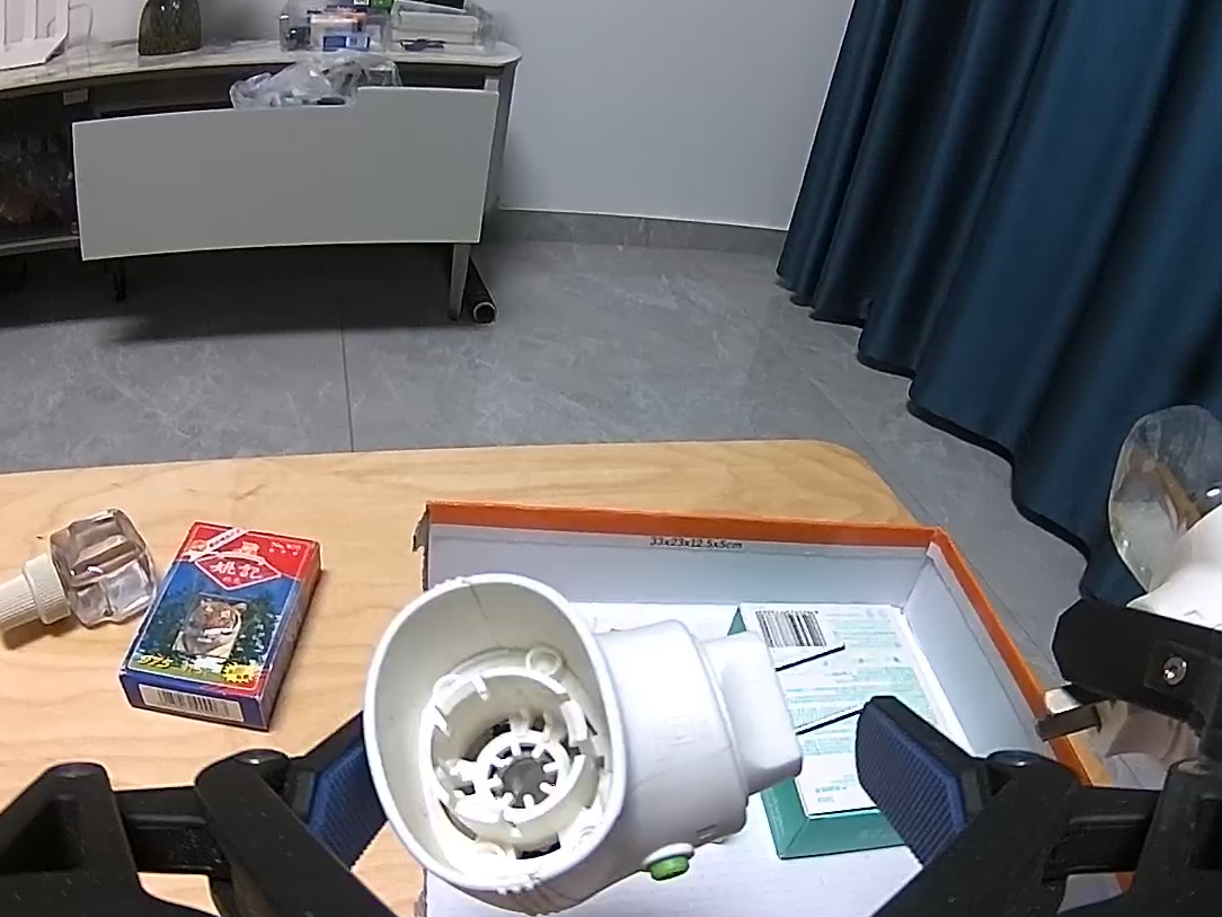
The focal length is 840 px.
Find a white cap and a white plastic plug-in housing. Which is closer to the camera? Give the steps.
White cap: at (32, 597), depth ~ 26.6 cm
White plastic plug-in housing: at (545, 760), depth ~ 12.4 cm
Depths: 12.4 < 26.6
Answer: white plastic plug-in housing
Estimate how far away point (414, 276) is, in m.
1.443
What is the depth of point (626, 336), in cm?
142.4
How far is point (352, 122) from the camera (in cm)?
99.2
